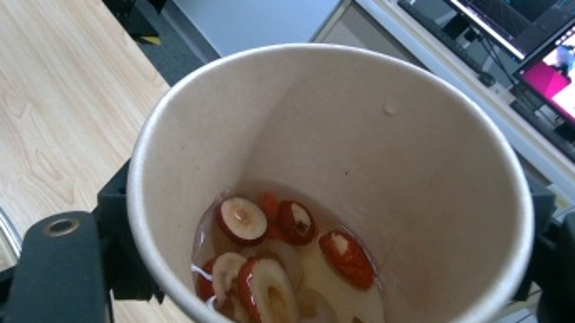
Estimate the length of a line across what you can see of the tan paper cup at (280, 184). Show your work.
True size ≈ 7.5 cm
Endpoints: (129, 183), (527, 187)
Size in the image = √((527 − 129)² + (187 − 183)²) = 398 px
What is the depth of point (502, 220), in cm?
7.0
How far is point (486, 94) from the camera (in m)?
1.139
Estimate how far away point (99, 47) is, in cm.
45.6
